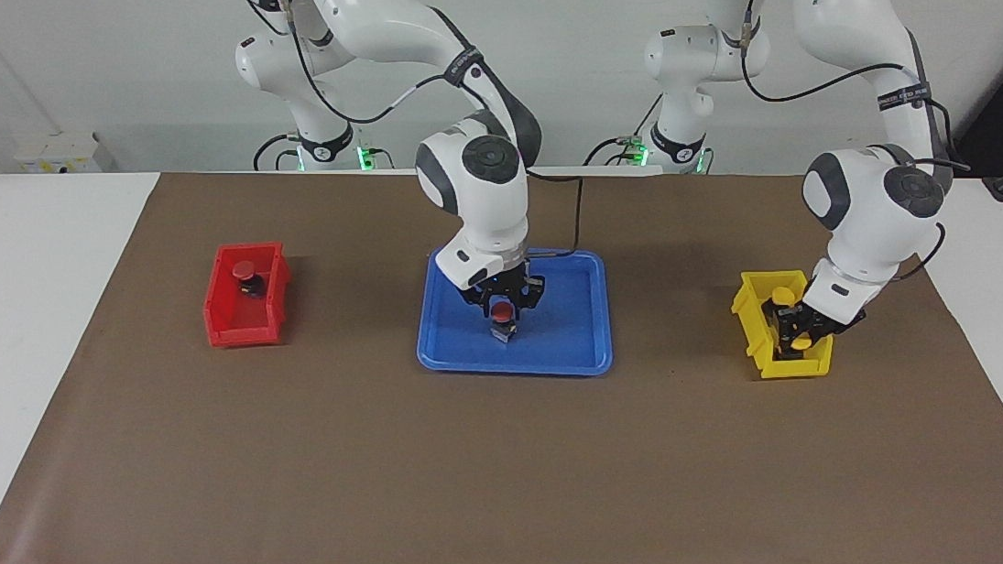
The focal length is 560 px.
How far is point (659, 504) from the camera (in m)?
0.844
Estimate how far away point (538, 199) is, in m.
1.206
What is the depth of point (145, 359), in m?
0.967
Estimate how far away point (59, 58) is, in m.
1.636
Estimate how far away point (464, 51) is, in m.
0.759
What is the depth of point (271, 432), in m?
0.897
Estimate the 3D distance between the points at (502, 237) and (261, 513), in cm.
54.1
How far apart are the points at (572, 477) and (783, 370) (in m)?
0.402
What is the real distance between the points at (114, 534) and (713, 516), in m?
0.872
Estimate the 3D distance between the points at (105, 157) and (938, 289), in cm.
237.6
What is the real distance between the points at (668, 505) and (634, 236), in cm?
52.7
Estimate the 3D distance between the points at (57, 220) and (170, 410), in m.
0.542
